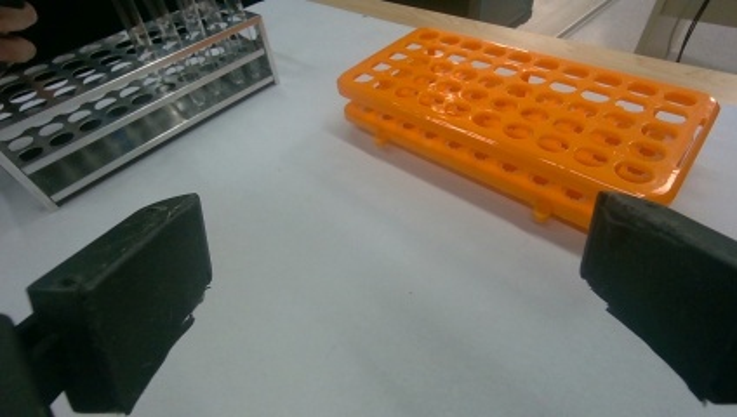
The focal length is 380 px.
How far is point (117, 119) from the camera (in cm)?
31.5
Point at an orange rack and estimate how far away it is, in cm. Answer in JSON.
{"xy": [531, 112], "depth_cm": 25.6}
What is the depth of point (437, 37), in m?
0.346
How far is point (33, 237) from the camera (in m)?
0.287
